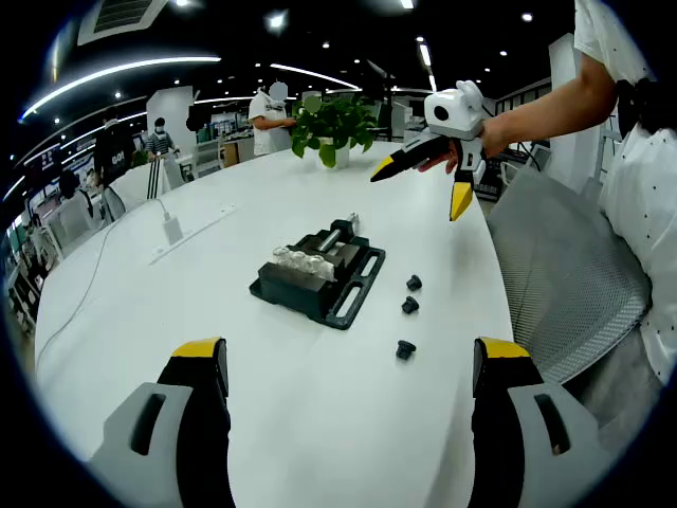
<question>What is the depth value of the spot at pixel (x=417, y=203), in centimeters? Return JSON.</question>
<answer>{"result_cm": 52.9}</answer>
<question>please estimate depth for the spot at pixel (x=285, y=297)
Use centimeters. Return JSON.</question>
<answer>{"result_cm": 23.5}</answer>
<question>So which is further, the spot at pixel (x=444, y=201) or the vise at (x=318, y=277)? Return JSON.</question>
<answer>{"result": "spot at pixel (x=444, y=201)"}</answer>
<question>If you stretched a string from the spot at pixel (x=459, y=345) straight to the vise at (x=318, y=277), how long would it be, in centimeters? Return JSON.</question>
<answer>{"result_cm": 16.6}</answer>
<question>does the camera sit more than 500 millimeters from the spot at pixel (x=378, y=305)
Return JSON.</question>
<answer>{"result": false}</answer>
